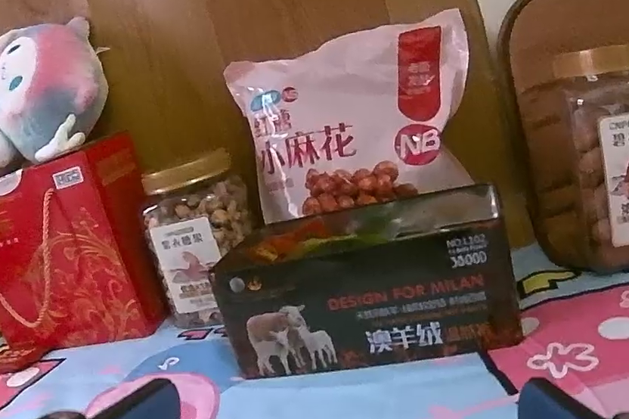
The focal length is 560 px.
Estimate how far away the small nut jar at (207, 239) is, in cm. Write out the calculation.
Physical span ~ 9.5 cm
Opposite edges: (154, 257), (251, 225)
Span in pixels = sqrt((251 - 154)**2 + (257 - 225)**2) = 102 px
Depth = focal length * physical span / span in pixels = 560 * 9.5 / 102 = 52.2 cm
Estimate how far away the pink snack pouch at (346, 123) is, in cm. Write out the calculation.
Physical span ~ 19.4 cm
Opposite edges: (255, 145), (461, 96)
Span in pixels = sqrt((461 - 255)**2 + (145 - 96)**2) = 212 px
Depth = focal length * physical span / span in pixels = 560 * 19.4 / 212 = 51.2 cm
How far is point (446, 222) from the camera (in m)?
0.346
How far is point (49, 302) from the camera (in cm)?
52.2
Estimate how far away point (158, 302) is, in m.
0.547
